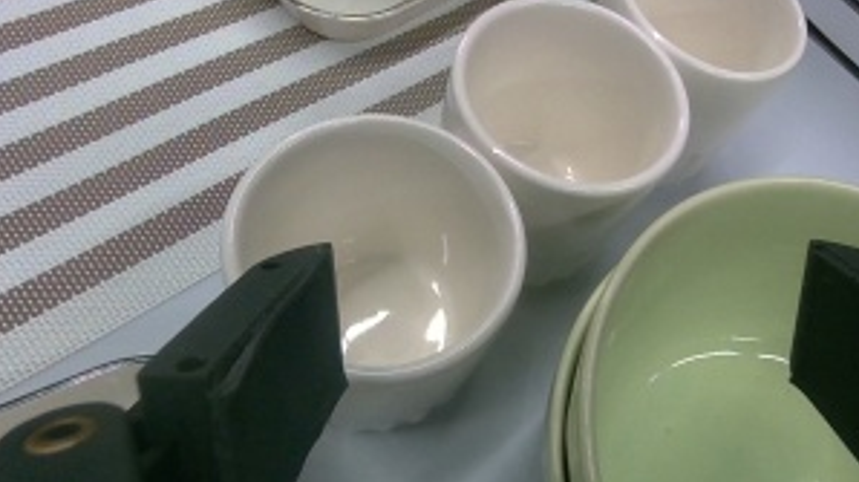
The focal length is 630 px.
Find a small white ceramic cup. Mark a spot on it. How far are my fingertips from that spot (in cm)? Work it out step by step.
Where the fingertips would meet: pixel (561, 280), depth: about 11.4 cm
Small white ceramic cup: pixel (563, 102), depth: about 20.3 cm
Forward = object depth - fingertip depth = 20.3 - 11.4 = 8.9 cm
Right of the fingertips: about 0.8 cm
Down from the fingertips: about -5.2 cm
Straight-line distance = sqrt(forward^2 + right^2 + down^2) = sqrt(8.9^2 + 0.8^2 + (-5.2)^2) = 10.3 cm
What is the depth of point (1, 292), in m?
0.172
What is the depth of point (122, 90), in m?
0.207
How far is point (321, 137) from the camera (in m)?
0.139
